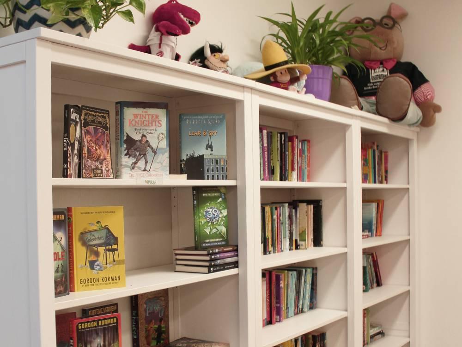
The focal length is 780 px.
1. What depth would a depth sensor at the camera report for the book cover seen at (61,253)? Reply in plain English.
The scene depth at the book cover seen at (61,253) is 1.98 m.
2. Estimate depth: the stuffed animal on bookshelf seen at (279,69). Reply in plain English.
The scene depth at the stuffed animal on bookshelf seen at (279,69) is 2.58 m.
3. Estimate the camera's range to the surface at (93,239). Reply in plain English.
The surface at (93,239) is at a depth of 2.04 m.
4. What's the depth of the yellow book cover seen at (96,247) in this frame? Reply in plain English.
The estimated depth of the yellow book cover seen at (96,247) from the camera is 2.05 m.
